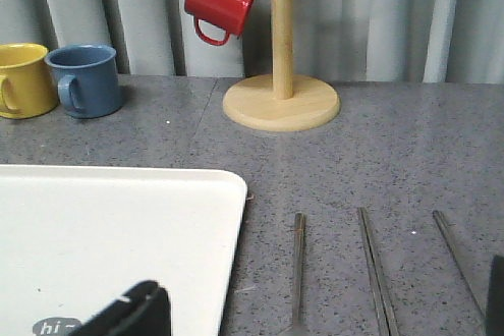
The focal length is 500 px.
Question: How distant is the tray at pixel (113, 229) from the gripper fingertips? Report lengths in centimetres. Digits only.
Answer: 36.3

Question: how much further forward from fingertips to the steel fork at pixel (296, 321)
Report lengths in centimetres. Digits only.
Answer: 19.8

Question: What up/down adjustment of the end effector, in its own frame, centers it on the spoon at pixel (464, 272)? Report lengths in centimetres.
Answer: 14.3 down

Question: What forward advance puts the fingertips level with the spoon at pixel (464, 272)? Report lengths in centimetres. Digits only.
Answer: 25.4

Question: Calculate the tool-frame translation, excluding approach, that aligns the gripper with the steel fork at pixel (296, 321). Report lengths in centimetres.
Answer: 2.3 to the left, 15.0 down

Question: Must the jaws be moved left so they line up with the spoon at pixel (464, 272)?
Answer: No.

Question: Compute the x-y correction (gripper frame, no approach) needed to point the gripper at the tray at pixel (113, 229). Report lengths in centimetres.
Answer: 18.4 to the left, 12.3 down

